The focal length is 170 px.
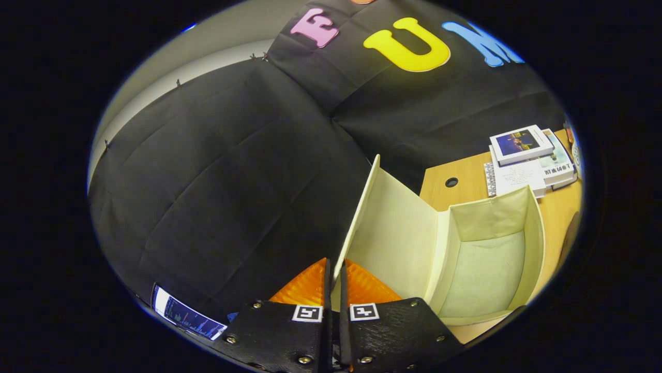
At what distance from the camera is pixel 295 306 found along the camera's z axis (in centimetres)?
6.4

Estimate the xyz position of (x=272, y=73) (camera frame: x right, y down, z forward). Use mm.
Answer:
(-357, -769, 668)

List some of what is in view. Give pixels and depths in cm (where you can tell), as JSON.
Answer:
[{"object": "box lid", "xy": [393, 228]}, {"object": "storage box", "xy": [535, 233]}, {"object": "wooden table", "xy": [439, 189], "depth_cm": 61.3}]

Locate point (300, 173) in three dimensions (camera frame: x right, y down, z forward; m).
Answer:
(-0.150, -0.094, 0.707)

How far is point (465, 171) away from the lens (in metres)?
0.549

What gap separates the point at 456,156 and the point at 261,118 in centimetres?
91.7

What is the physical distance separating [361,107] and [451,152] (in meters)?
0.512

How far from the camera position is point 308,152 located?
2.446 ft

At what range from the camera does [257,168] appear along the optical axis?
23.37 inches

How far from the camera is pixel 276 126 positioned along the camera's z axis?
660 mm

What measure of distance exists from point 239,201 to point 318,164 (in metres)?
0.400

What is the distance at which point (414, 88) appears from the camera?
53.3 cm

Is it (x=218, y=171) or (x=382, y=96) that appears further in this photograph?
(x=382, y=96)

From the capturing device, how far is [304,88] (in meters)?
0.783

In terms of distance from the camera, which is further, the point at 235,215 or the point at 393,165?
the point at 393,165

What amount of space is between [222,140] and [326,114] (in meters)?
0.562

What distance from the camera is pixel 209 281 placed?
385mm

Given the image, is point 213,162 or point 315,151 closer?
point 213,162
